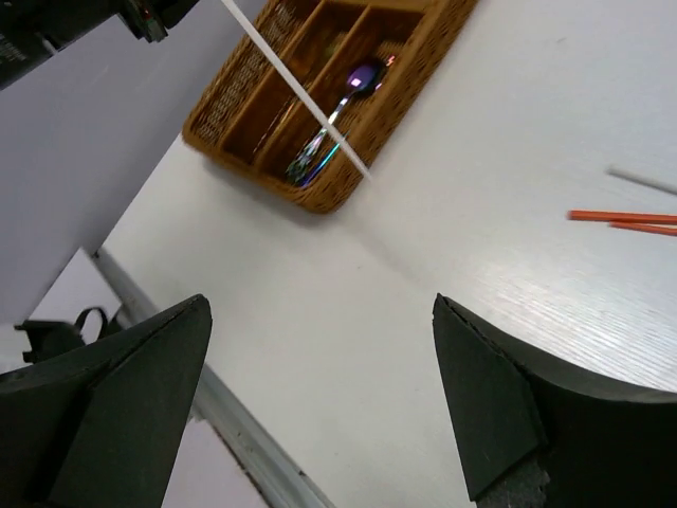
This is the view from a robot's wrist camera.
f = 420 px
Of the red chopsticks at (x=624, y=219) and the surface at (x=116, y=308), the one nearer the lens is the red chopsticks at (x=624, y=219).
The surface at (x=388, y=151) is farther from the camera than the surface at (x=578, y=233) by thirteen centimetres.
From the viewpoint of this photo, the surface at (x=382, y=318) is forty-three centimetres away.
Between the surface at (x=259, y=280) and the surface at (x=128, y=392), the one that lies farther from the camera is the surface at (x=259, y=280).
